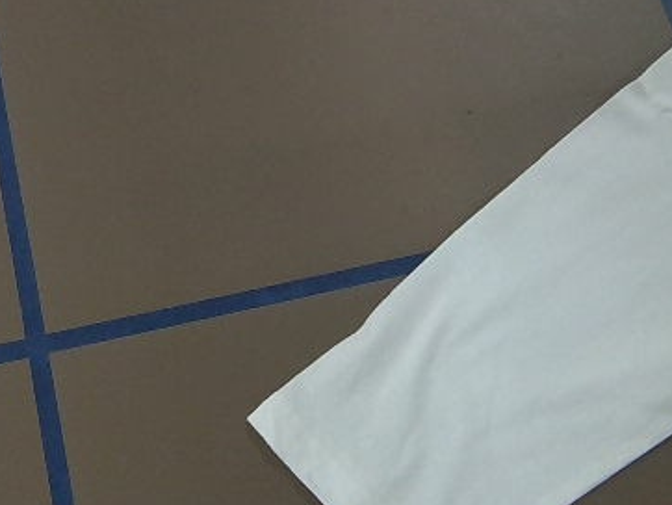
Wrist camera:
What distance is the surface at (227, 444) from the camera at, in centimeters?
42.4cm.
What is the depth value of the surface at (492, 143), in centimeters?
49.4cm.
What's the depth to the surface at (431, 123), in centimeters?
49.2cm.
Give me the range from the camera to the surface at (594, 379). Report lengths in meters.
0.459m.
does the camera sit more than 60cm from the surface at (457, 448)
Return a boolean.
False
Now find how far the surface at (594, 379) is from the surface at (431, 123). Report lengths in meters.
0.164m.
